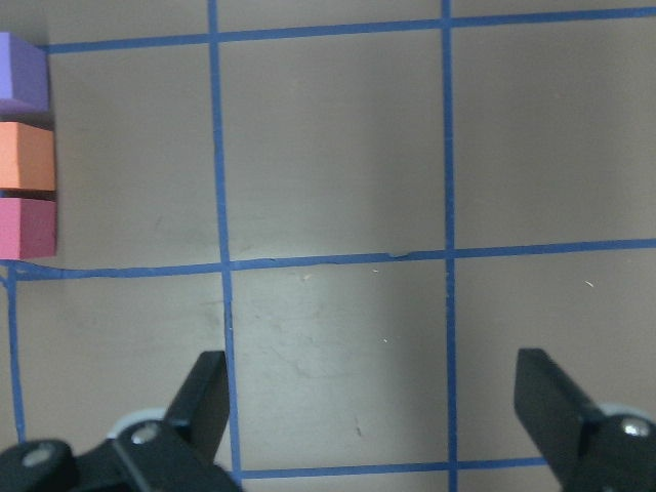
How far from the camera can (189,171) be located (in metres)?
0.487

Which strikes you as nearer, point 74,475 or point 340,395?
point 74,475

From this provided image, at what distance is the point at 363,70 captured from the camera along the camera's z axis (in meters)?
0.486

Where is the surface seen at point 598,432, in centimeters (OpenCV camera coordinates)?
(5.9, 4.1, 10.4)

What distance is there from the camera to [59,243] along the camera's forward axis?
489mm

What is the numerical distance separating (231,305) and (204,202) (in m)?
0.111

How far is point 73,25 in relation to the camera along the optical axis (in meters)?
0.477

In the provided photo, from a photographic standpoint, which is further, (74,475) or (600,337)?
(600,337)

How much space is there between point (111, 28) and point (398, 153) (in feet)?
1.042

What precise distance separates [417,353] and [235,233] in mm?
229

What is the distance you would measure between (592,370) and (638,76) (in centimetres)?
31.8

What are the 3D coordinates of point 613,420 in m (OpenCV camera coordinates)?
(0.062, 0.039, 0.105)

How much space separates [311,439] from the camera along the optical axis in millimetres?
498

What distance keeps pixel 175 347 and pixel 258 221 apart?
6.20 inches

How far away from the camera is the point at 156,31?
1.573 feet

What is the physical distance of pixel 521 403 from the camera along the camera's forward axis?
0.452 ft

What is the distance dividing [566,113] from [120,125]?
1.521 feet

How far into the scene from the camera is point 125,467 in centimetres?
9.4

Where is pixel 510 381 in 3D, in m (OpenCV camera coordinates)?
(0.189, 0.145, 0.503)

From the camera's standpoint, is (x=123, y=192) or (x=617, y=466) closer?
(x=617, y=466)

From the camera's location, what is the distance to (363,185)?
1.613 ft
